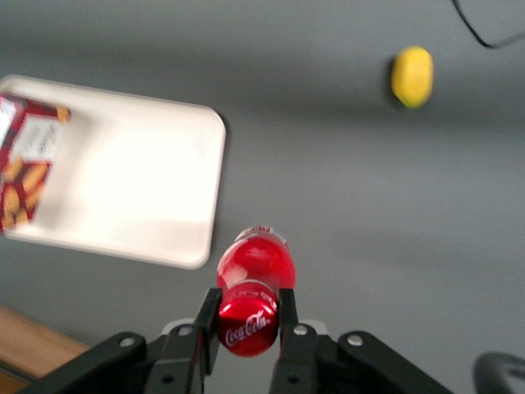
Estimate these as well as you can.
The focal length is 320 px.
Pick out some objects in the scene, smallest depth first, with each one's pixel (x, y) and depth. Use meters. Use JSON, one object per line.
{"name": "red snack box", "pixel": [31, 131], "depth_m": 0.430}
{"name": "yellow lemon", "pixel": [412, 79], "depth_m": 0.442}
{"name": "white tray", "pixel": [135, 177], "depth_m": 0.516}

